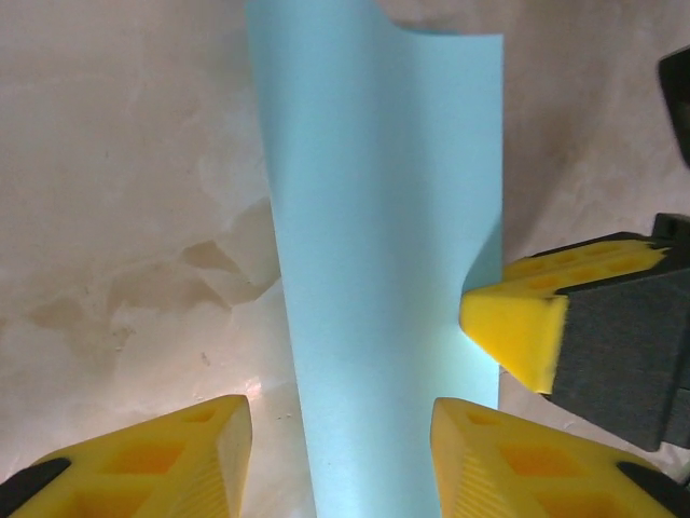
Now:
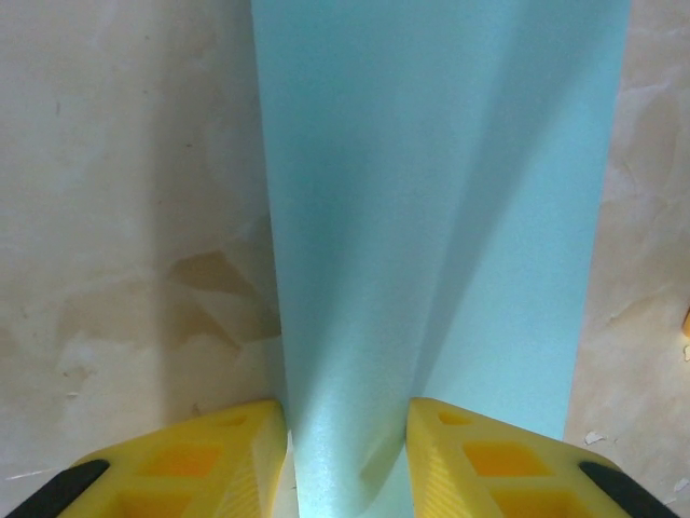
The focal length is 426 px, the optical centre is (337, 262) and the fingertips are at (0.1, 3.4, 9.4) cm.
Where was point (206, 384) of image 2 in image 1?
[209, 338]
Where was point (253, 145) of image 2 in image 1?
[228, 169]
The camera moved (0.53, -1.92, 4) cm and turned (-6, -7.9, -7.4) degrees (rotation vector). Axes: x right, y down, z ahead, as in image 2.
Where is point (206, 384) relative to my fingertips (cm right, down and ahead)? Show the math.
In image 1: (209, 338)
Lens distortion: small
Corrected for the turn = (209, 338) rotated by (6, 7.9, 7.4) degrees = (266, 278)
Disparity in y = 278 - 384 = -106 px
Pixels from centre = 278 - 262 = 16 px
Depth = (focal length × move down - pixels from centre × move ahead) / disparity = (426 × (-1.92) - 16 × 4) / (-106) = (-817.92 - 64) / (-106) = -881.92 / (-106) = 8.3 cm
Right of the camera = (x - centre x) × depth / focal length = (206 - 337) × 8.3 / 426 = -2.6 cm
Down from the camera = (y - centre y) × depth / focal length = (384 - 262) × 8.3 / 426 = 2.4 cm
From the fingertips = (right, down, depth) - fingertips = (-2.6, 2.4, 8.3) - (0.1, 3.4, 9.4) = (-2.7, -1.0, -1.1) cm
Between the fingers? maybe
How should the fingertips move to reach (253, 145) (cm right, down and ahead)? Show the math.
In image 1: (228, 169)
Lens distortion: small
Corrected for the turn = (228, 169) rotated by (6, 7.9, 7.4) degrees = (302, 114)
Disparity in x = 302 - 253 = 49 px
Pixels from centre = 302 - 337 = -35 px
Depth = (focal length × move right - pixels from centre × move ahead) / disparity = (426 × 0.53 - (-35) × 4) / 49 = (225.78 - (-140)) / 49 = 365.78 / 49 = 7.5 cm
Right of the camera = (x - centre x) × depth / focal length = (253 - 337) × 7.5 / 426 = -1.5 cm
Down from the camera = (y - centre y) × depth / focal length = (145 - 262) × 7.5 / 426 = -2.1 cm
From the fingertips = (right, down, depth) - fingertips = (-1.5, -2.1, 7.5) - (0.1, 3.4, 9.4) = (-1.6, -5.5, -1.9) cm
Between the fingers? no
